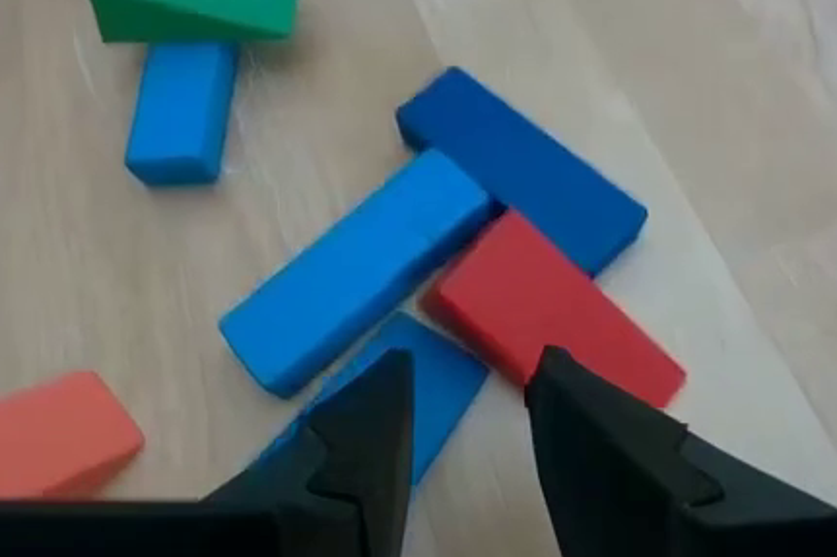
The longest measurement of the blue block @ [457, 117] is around 7.2 centimeters.
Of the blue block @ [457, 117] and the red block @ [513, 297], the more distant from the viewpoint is the blue block.
